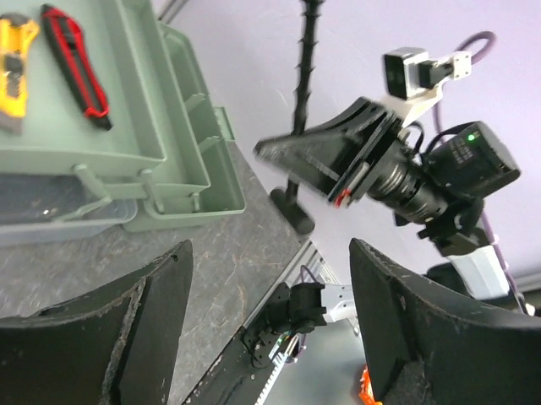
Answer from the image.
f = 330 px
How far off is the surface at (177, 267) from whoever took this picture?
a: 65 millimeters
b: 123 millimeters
b
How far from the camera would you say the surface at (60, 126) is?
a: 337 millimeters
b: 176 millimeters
a
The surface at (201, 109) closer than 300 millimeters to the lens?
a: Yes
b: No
b
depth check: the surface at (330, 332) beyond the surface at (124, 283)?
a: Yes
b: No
a
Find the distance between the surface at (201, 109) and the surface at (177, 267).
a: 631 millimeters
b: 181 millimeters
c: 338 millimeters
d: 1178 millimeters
a
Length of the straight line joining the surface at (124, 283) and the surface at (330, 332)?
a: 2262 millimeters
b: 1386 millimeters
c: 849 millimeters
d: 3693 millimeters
c
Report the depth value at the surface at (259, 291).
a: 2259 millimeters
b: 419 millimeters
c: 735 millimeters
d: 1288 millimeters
c
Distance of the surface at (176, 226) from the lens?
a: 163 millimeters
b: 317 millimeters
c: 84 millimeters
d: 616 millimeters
d
